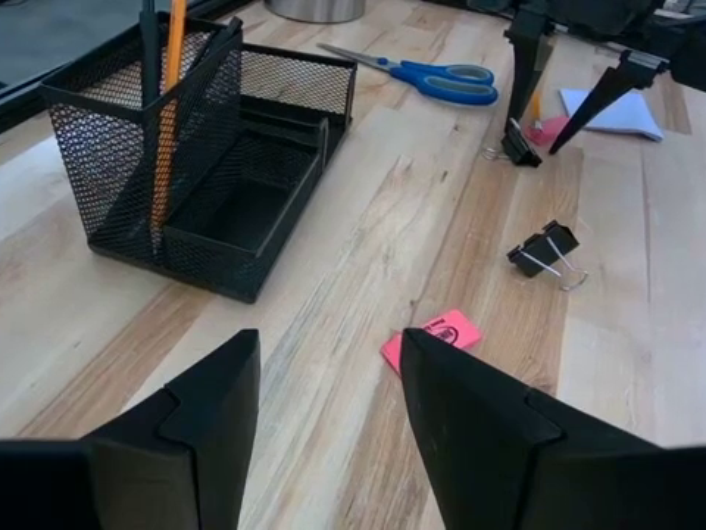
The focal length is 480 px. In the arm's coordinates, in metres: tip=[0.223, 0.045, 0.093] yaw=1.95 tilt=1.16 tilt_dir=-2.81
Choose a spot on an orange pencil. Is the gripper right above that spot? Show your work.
Orange pencil: at (155, 227)
Where the gripper would land: (290, 519)
Gap right in the image ≈ -0.072 m
Gap up in the image ≈ 0.125 m
Image right, in the arm's axes = (cos(yaw), sin(yaw)) = (cos(1.95), sin(1.95)) = (-0.370, 0.929)
Image up, in the arm's axes = (-sin(yaw), cos(yaw)) = (-0.929, -0.370)
Move = gap right × image right + gap up × image up = -0.072 × (-0.370, 0.929) + 0.125 × (-0.929, -0.370) = (-0.089, -0.113) m
New position = tip + move = (0.223, 0.045) + (-0.089, -0.113) = (0.134, -0.068) m
Length of the move = √((-0.089)² + (-0.113)²) = 0.144 m
Lined up (within 0.02 m)? 0.144 ≥ 0.02, so no
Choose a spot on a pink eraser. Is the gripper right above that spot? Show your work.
Pink eraser: at (452, 326)
Where the gripper would land: (290, 519)
Gap right in the image ≈ 0.083 m
Gap up in the image ≈ 0.092 m
Image right, in the arm's axes = (cos(yaw), sin(yaw)) = (cos(1.95), sin(1.95)) = (-0.370, 0.929)
Image up, in the arm's axes = (-sin(yaw), cos(yaw)) = (-0.929, -0.370)
Move = gap right × image right + gap up × image up = 0.083 × (-0.370, 0.929) + 0.092 × (-0.929, -0.370) = (-0.116, 0.043) m
New position = tip + move = (0.223, 0.045) + (-0.116, 0.043) = (0.107, 0.088) m
Length of the move = √((-0.116)² + 0.043²) = 0.124 m
Lined up (within 0.02 m)? 0.124 ≥ 0.02, so no
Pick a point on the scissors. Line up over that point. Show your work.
Scissors: at (458, 83)
Where the gripper would land: (290, 519)
Gap right in the image ≈ 0.152 m
Gap up in the image ≈ 0.368 m
Image right, in the arm's axes = (cos(yaw), sin(yaw)) = (cos(1.95), sin(1.95)) = (-0.370, 0.929)
Image up, in the arm's axes = (-sin(yaw), cos(yaw)) = (-0.929, -0.370)
Move = gap right × image right + gap up × image up = 0.152 × (-0.370, 0.929) + 0.368 × (-0.929, -0.370) = (-0.398, 0.005) m
New position = tip + move = (0.223, 0.045) + (-0.398, 0.005) = (-0.175, 0.050) m
Length of the move = √((-0.398)² + 0.005²) = 0.398 m
Already lined up (within 0.02 m)? 0.398 ≥ 0.02, so no
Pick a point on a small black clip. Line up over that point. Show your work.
Small black clip: at (546, 248)
Where the gripper would land: (290, 519)
Gap right in the image ≈ 0.143 m
Gap up in the image ≈ 0.138 m
Image right, in the arm's axes = (cos(yaw), sin(yaw)) = (cos(1.95), sin(1.95)) = (-0.370, 0.929)
Image up, in the arm's axes = (-sin(yaw), cos(yaw)) = (-0.929, -0.370)
Move = gap right × image right + gap up × image up = 0.143 × (-0.370, 0.929) + 0.138 × (-0.929, -0.370) = (-0.181, 0.082) m
New position = tip + move = (0.223, 0.045) + (-0.181, 0.082) = (0.042, 0.127) m
Length of the move = √((-0.181)² + 0.082²) = 0.199 m
Already lined up (within 0.02 m)? 0.199 ≥ 0.02, so no
